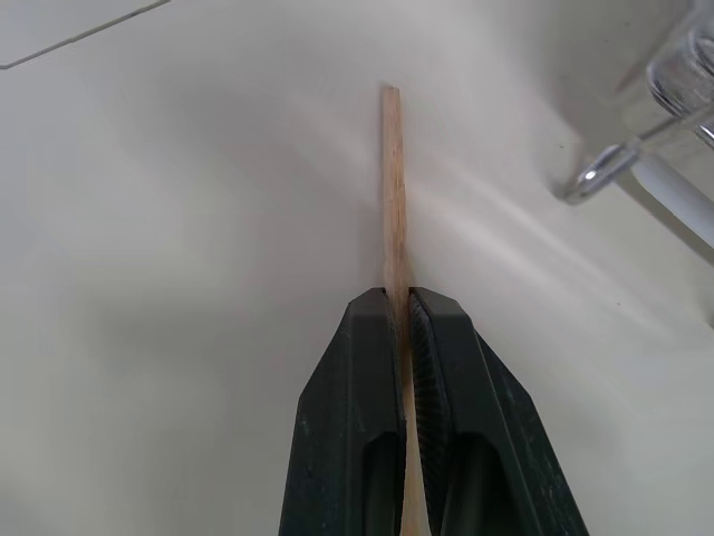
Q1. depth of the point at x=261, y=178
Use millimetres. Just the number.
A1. 105

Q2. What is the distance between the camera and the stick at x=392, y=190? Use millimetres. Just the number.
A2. 105

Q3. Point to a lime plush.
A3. not in the image

